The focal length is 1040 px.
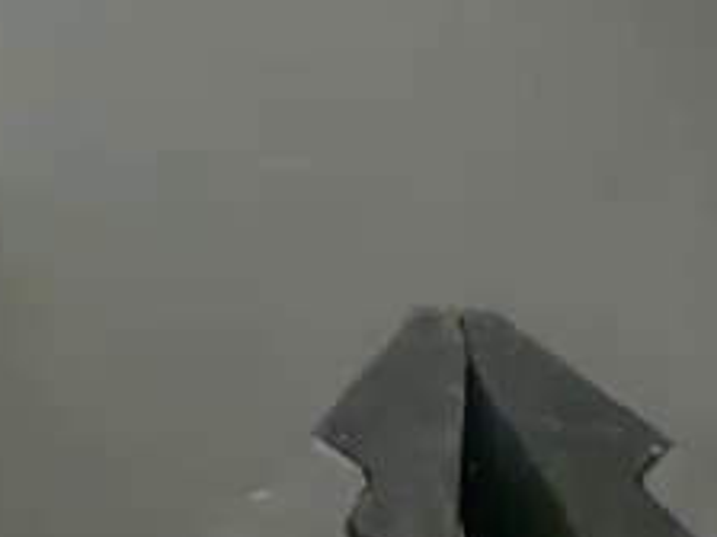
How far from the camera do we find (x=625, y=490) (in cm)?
6.7

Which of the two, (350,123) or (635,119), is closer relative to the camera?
(635,119)

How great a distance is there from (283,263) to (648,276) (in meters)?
0.115

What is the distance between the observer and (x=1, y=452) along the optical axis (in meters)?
0.362

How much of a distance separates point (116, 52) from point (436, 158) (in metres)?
0.130

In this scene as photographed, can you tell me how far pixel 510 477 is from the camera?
80 millimetres

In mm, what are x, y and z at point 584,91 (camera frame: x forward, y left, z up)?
(315, -70, 55)

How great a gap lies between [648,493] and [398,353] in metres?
0.030

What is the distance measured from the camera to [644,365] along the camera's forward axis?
0.297 meters

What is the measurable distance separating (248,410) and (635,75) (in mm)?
159

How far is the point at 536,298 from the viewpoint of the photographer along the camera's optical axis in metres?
0.310

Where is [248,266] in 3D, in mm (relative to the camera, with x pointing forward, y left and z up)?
(343, 36, 1)

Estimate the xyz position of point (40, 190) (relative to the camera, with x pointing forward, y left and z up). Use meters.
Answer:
(0.375, 0.114, 0.029)

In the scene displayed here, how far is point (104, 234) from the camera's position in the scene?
36.3 cm

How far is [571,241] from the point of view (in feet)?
1.016

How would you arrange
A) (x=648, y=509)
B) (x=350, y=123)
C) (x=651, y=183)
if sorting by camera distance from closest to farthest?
(x=648, y=509), (x=651, y=183), (x=350, y=123)

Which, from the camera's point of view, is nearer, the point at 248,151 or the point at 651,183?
the point at 651,183

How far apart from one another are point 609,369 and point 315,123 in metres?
0.124

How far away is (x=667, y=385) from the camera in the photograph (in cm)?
29.4

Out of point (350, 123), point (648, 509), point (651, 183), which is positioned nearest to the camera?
point (648, 509)

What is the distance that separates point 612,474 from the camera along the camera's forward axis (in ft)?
0.228

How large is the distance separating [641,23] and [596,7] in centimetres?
1.5

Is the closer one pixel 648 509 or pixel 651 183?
pixel 648 509
